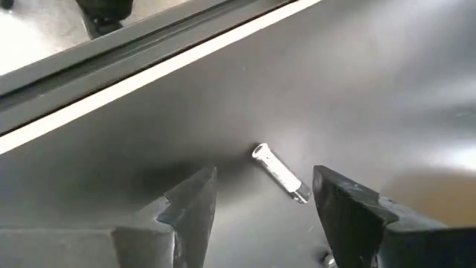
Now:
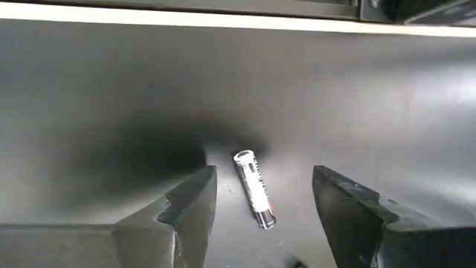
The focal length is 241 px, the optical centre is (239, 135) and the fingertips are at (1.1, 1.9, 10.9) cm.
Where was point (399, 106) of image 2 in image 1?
[368, 49]
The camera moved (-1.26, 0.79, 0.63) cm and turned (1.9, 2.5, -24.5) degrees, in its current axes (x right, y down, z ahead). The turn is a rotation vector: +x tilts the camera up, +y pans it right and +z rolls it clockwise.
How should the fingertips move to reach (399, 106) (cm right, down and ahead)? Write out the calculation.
In image 1: (368, 49)
Lens distortion: small
With the camera's turn undone = (368, 49) rotated by (-1.9, -2.5, 24.5) degrees = (376, 116)
Disparity in x = 376 - 399 = -23 px
Pixels from centre = 376 - 239 = 137 px
Depth = (focal length × move right - pixels from centre × move ahead) / disparity = (241 × (-1.26) - 137 × 0.63) / (-23) = (-303.66 - 86.31) / (-23) = -389.97 / (-23) = 17.0 cm
Right of the camera ≈ 11.5 cm
Down from the camera ≈ -2.1 cm
Offset = (right, down, depth) - fingertips = (11.5, -2.1, 17.0) - (1.1, 1.9, 10.9) = (10.4, -4.0, 6.1) cm
Between the fingers? no
